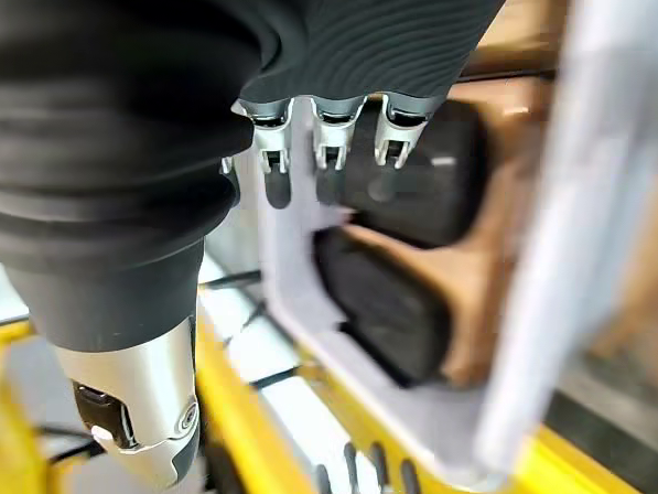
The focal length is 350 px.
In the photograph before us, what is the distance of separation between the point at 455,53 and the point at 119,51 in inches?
2.81

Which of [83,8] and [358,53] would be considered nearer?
[83,8]

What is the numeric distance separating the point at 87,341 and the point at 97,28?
0.053 meters

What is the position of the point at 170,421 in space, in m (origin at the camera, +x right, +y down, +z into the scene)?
(-0.039, 0.043, 0.082)

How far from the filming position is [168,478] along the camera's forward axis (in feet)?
0.294

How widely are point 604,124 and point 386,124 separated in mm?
145

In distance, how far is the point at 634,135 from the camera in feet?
0.712

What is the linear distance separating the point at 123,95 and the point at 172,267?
0.030 meters

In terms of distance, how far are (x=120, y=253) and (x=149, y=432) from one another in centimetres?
5.2

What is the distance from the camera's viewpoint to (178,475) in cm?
9.1

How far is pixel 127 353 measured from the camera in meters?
0.068

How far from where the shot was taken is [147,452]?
0.082 metres

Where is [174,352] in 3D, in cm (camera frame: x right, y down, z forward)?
(-3.5, 2.4, 7.5)

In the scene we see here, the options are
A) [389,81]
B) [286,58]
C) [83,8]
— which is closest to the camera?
[83,8]

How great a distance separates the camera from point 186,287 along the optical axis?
0.070 m

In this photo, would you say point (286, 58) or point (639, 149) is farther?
point (639, 149)

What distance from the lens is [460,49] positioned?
0.272 ft

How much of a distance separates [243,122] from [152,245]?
2.6cm

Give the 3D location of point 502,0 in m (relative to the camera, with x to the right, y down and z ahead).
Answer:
(0.035, -0.050, 0.075)

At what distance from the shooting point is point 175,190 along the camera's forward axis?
5.8cm

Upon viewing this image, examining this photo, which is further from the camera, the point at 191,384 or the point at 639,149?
the point at 639,149

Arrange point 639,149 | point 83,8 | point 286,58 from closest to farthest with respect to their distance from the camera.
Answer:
point 83,8
point 286,58
point 639,149

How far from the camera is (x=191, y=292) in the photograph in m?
0.072
